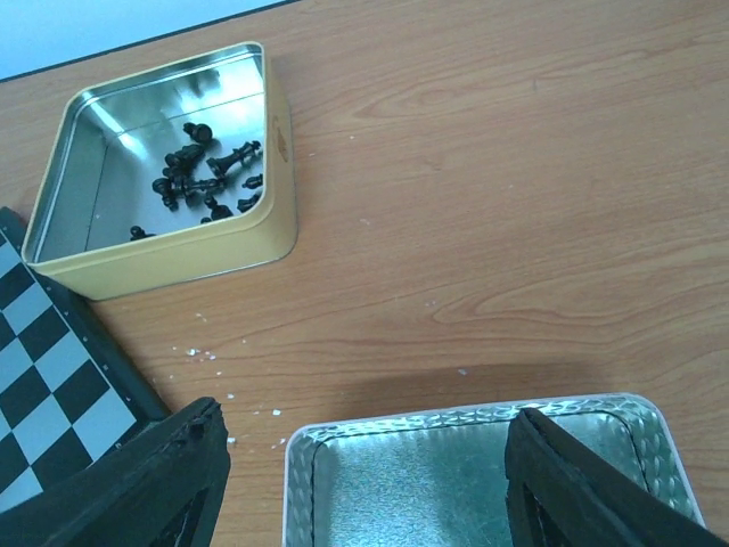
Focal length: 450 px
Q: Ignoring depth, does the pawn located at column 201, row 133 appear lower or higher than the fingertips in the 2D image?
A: Higher.
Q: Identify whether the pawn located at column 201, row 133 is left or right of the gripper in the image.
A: Left.
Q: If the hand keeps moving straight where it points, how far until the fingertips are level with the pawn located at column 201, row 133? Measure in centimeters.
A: 32.4 centimeters.
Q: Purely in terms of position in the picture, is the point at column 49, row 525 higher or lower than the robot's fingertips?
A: Lower.
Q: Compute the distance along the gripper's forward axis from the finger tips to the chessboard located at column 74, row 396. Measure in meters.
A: 0.147 meters.
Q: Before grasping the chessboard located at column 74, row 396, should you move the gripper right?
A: No.
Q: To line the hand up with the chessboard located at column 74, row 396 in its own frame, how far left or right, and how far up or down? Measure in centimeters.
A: 19.4 centimeters left, 13.4 centimeters down.
